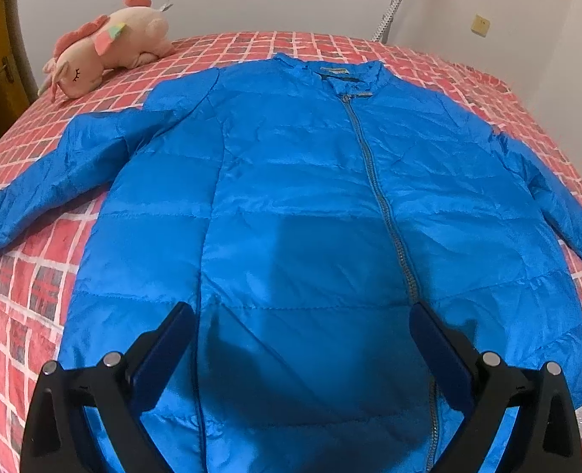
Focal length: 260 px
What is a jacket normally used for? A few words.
Keeping the wearer warm
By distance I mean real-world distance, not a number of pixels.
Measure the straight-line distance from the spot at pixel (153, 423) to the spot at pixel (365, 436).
10.9 cm
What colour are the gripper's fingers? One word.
Black
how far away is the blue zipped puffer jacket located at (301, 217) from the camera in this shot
17.1 cm
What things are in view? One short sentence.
A puffer jacket lies on a checked cloth, with a plush toy behind it and two gripper fingers in front.
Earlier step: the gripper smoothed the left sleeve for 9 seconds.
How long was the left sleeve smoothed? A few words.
For 9 seconds
